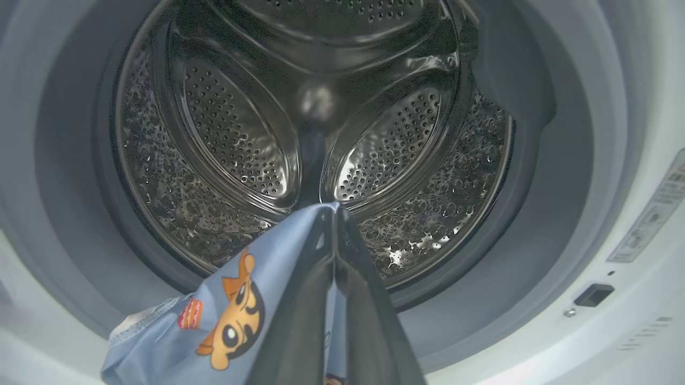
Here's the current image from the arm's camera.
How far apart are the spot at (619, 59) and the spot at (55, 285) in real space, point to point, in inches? Around 11.8in, point to point.
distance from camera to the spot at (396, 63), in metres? Maybe 0.415m.
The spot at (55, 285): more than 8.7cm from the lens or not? yes
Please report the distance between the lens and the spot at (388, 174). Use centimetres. 53.1cm or so.
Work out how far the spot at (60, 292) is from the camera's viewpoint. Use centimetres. 15.0cm.
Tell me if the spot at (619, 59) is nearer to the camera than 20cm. yes
